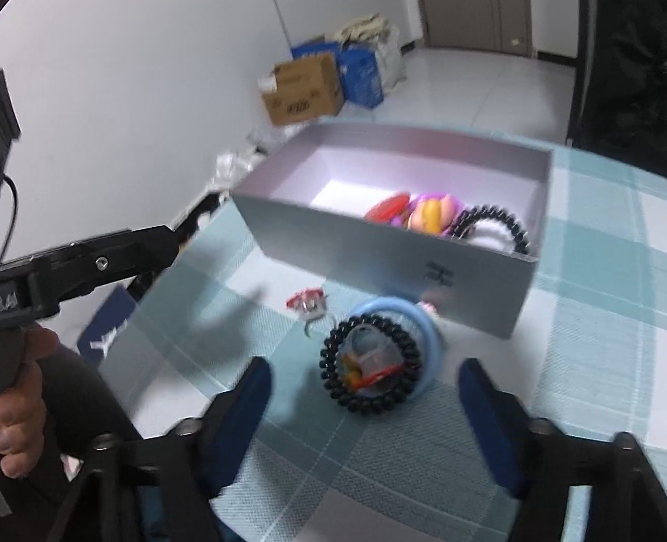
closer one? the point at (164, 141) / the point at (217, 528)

the point at (217, 528)

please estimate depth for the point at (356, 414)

5.7 inches

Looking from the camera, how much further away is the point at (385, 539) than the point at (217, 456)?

1.5 inches

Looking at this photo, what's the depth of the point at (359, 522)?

4.3 inches

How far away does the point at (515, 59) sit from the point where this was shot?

61.6 inches

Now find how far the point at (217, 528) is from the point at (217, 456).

1.0 inches

